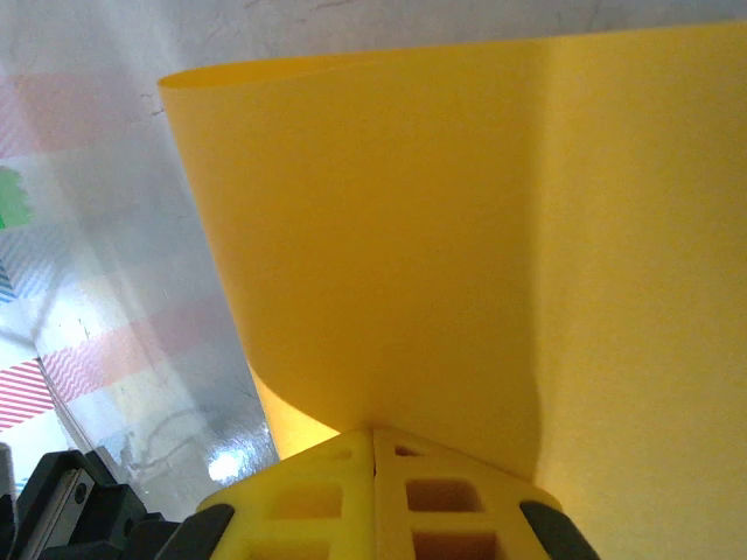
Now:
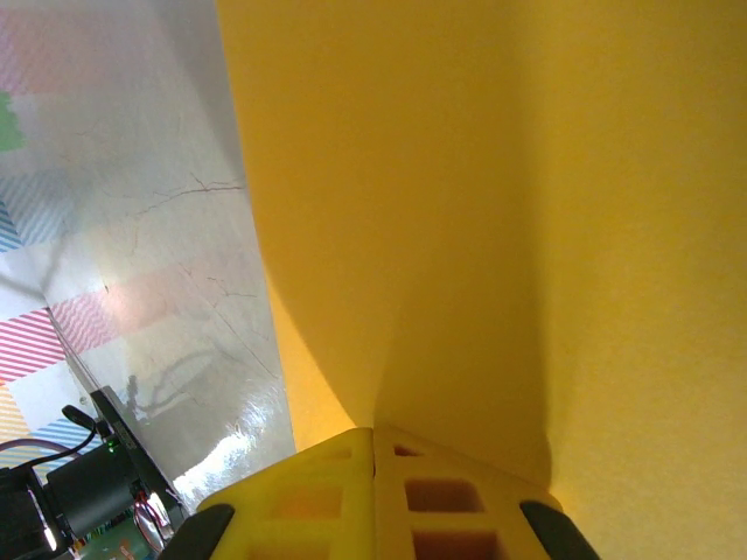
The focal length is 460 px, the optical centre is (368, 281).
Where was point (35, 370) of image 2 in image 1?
[23, 420]
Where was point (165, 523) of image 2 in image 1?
out of view
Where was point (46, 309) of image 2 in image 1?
[36, 360]
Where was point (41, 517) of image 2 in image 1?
out of view
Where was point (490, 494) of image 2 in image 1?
on the gripper
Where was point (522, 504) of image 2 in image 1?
on the gripper
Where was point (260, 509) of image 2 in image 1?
on the gripper
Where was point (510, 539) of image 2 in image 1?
on the gripper
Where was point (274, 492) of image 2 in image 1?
on the gripper
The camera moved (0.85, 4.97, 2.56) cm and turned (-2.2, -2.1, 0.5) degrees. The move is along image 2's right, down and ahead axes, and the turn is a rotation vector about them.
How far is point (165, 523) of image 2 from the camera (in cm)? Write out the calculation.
Match in image 1: out of view, so can't triangulate
Depth by eye ≈ 37.7 cm
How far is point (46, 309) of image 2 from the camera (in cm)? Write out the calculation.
Match in image 1: (36, 360)
Lens distortion: small
With the camera's turn undone = (36, 360) rotated by (2.2, 2.1, -0.5) degrees = (63, 343)
Disparity in y = 343 − 309 = 34 px
Pixels from centre = 343 − 281 = 62 px
Depth = (focal length × move down − pixels from centre × move ahead) / disparity = (460 × 4.97 − 62 × 2.56) / 34 = (2286.2 − 158.72) / 34 = 2127.48 / 34 = 62.6 cm
